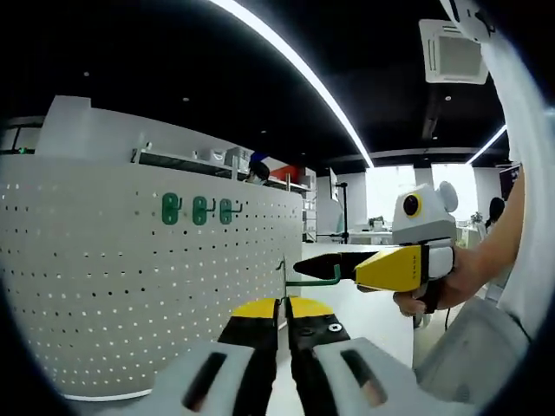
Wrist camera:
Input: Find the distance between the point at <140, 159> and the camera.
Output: Approximately 175.7 centimeters.
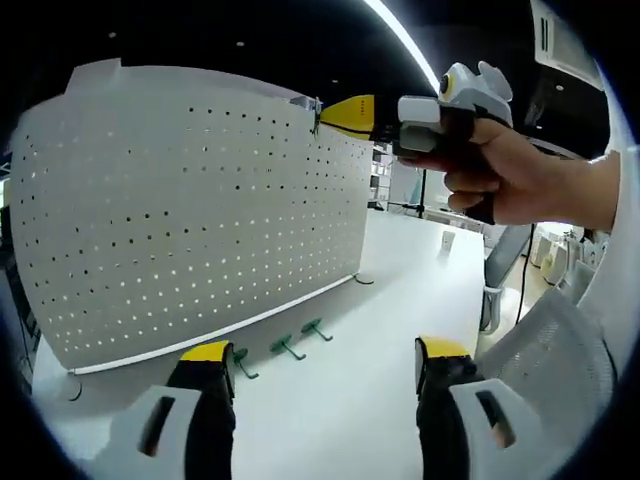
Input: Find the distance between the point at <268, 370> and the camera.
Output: Approximately 24.9 centimeters.
